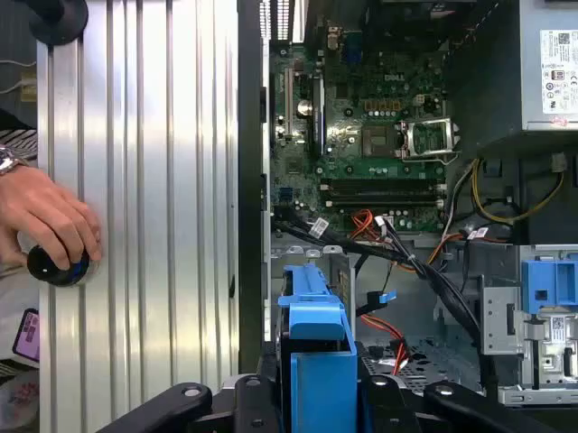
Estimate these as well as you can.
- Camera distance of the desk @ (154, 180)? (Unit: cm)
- 48 cm from the camera.
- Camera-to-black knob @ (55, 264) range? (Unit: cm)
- Roughly 42 cm from the viewpoint.
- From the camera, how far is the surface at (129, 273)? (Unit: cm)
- The depth is 47 cm.
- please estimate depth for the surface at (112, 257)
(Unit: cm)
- It's roughly 47 cm from the lens.
